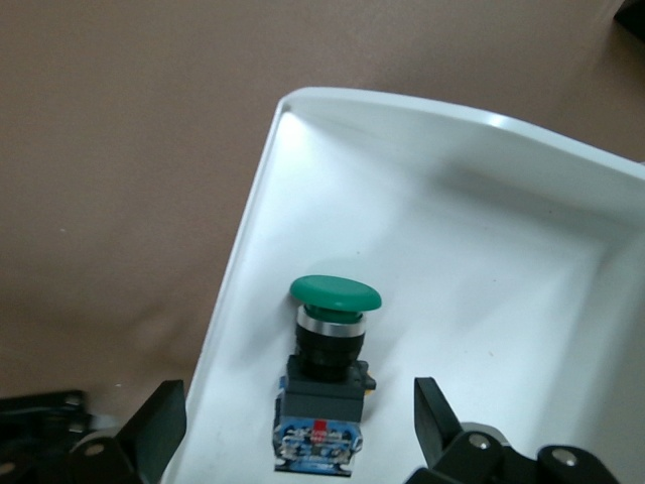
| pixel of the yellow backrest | No yellow backrest in this image |
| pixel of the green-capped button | (325, 378) |
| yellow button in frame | No |
